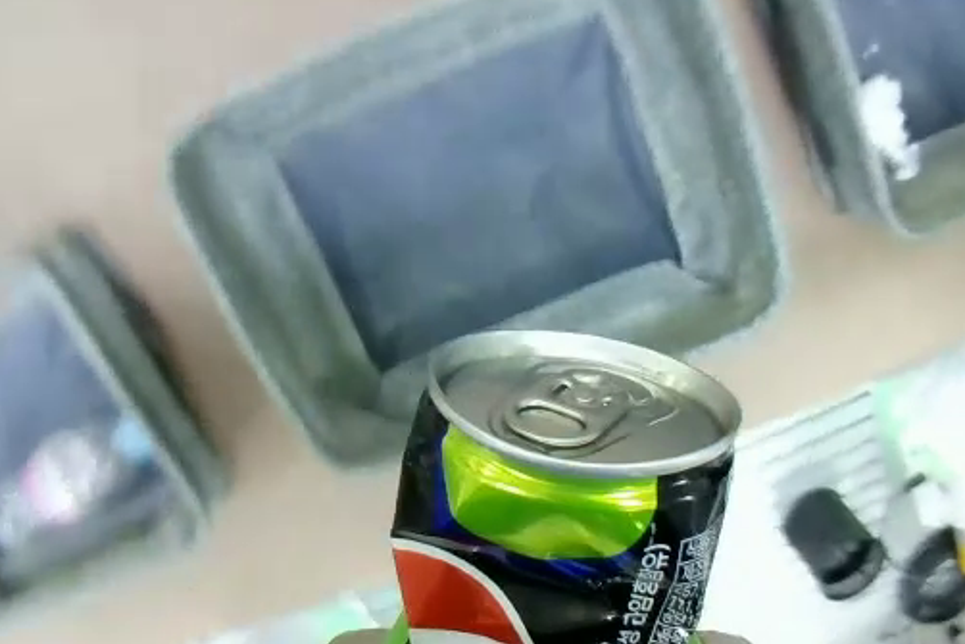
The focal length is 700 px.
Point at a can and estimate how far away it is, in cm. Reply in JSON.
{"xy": [569, 458], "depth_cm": 9.6}
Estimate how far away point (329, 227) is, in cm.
39.2
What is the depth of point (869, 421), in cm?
68.4
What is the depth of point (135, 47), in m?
0.330
